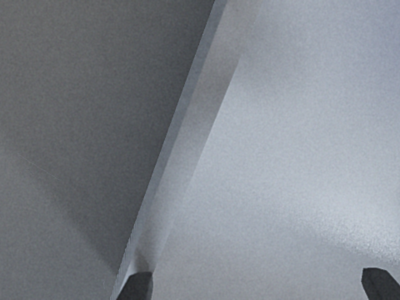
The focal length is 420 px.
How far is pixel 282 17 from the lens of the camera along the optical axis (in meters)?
0.159

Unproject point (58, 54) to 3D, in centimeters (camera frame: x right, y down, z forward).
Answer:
(-5.7, -3.8, 17.1)

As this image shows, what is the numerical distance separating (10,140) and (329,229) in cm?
15.1

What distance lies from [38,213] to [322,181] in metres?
0.134

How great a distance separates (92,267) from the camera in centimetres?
21.3

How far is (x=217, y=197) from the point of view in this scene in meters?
0.192

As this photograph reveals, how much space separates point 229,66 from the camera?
0.278ft

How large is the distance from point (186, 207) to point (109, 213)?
0.037 meters

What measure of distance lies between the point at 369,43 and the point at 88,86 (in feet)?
0.376

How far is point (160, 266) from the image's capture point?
208 mm

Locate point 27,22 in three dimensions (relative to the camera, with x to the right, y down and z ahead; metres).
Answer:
(-0.067, -0.050, 0.166)

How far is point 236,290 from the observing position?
213 millimetres

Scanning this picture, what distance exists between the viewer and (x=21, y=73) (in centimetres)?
17.4

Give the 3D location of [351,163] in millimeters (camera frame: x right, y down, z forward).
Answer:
(67, 6, 183)

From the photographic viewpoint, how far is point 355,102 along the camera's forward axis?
171 mm

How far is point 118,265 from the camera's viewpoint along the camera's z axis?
0.697ft
